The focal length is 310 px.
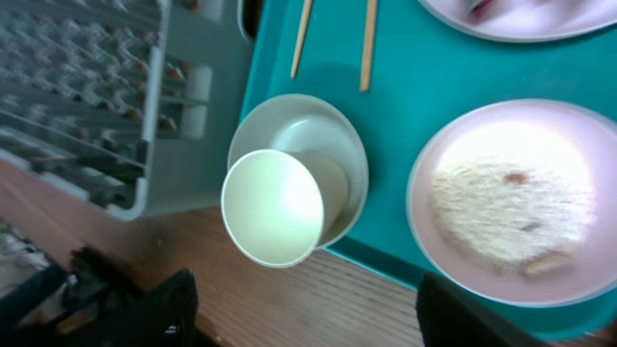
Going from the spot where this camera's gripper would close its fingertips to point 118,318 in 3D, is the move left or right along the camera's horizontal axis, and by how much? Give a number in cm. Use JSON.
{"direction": "left", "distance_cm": 3.8}

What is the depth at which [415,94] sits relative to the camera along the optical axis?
240 millimetres

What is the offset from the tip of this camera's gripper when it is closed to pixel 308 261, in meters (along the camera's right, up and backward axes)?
(0.003, -0.050, -0.201)

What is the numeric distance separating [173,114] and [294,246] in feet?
0.464

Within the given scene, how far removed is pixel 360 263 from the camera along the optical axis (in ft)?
0.837

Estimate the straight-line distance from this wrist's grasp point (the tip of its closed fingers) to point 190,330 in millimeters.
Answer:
36

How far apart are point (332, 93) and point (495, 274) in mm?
181

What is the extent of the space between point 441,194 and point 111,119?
369mm

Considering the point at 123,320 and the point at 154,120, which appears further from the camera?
the point at 154,120

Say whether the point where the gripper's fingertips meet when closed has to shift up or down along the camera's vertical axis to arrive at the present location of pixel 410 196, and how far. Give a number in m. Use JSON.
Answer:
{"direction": "up", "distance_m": 0.019}

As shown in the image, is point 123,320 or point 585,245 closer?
point 123,320

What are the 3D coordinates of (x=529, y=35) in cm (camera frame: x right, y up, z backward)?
(14.0, 8.6, -19.4)

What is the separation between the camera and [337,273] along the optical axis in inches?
11.15

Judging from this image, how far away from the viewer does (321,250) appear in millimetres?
288

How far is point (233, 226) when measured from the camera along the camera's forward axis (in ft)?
0.697

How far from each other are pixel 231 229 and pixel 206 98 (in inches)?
4.65

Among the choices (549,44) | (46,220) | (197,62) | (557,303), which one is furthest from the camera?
(46,220)

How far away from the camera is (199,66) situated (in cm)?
24.8

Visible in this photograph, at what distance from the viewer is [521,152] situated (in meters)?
0.201

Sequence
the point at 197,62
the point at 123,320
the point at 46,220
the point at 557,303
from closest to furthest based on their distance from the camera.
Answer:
1. the point at 123,320
2. the point at 557,303
3. the point at 197,62
4. the point at 46,220

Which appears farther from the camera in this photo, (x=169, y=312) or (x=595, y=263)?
(x=595, y=263)

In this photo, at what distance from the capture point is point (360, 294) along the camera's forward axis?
0.905 ft

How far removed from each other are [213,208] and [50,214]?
1.083 ft

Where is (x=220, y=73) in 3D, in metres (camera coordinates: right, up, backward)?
(-0.073, 0.084, -0.267)

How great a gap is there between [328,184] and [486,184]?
10.8 centimetres

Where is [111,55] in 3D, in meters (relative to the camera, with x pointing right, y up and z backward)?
(-0.227, 0.136, -0.361)

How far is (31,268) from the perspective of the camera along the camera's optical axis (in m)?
1.913
